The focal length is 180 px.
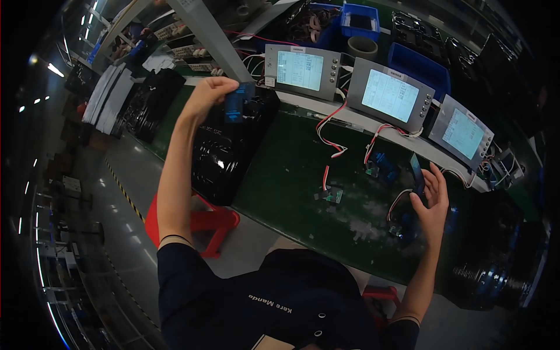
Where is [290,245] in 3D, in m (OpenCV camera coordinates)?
(0.017, 0.229, 0.554)

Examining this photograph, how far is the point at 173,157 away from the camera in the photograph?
0.28 m

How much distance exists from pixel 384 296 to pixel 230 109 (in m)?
1.07

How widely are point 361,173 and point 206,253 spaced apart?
105.3 cm

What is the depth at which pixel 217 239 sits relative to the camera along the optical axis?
1.04 metres

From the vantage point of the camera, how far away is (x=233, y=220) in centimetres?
117.6

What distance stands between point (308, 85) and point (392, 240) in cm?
40.7

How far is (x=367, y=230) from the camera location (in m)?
0.34

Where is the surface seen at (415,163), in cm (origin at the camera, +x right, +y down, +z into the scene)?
(23.7, -2.3, 26.3)

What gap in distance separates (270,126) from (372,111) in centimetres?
25.2

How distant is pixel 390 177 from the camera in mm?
346

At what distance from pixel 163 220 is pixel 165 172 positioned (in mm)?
91

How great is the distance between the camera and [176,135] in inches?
10.85

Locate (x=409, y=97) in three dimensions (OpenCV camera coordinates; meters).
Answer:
(0.270, -0.170, 0.292)

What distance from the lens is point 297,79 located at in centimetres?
39.2

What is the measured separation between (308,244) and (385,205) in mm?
188

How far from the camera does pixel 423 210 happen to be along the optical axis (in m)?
0.23

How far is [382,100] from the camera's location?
0.33m
